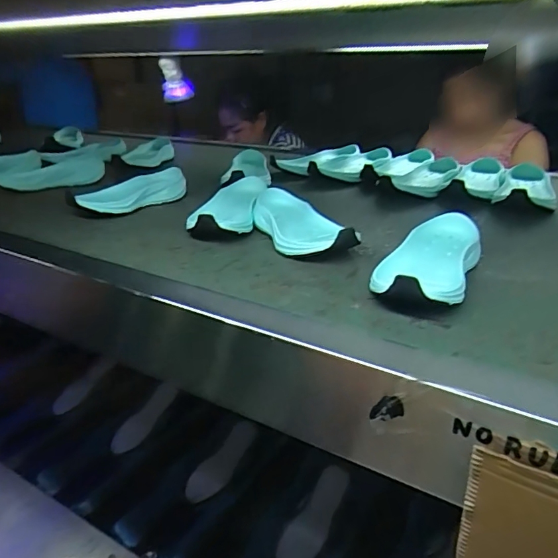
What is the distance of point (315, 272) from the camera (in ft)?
1.681

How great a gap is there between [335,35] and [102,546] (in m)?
0.959

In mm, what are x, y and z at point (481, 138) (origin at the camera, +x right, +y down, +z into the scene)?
(552, -382, 1326)

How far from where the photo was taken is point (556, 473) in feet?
0.962

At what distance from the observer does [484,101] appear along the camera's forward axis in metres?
1.245

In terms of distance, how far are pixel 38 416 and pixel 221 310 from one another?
31.40 inches

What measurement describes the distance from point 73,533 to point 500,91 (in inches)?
51.00

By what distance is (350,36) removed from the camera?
941mm

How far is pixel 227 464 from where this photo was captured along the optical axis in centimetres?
82.4

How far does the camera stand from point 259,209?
619 millimetres

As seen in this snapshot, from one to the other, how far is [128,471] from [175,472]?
8.6cm

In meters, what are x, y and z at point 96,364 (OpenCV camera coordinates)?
(-0.407, 0.192, 1.086)

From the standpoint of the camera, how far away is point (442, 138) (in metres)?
1.348

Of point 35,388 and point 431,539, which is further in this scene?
point 35,388

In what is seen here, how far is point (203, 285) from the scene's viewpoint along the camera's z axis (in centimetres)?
47.6

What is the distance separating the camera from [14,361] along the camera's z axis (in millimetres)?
1133

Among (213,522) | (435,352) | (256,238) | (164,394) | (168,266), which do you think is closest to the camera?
(435,352)

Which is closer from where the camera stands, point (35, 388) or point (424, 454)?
point (424, 454)

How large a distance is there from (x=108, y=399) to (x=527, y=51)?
1.194 meters

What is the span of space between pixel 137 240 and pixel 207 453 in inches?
16.83

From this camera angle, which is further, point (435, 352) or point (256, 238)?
point (256, 238)

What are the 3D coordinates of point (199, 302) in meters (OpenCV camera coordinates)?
(-0.071, 0.021, 0.432)

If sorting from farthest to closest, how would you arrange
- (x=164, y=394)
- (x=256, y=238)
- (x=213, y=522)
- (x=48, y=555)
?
(x=164, y=394) > (x=213, y=522) > (x=48, y=555) > (x=256, y=238)
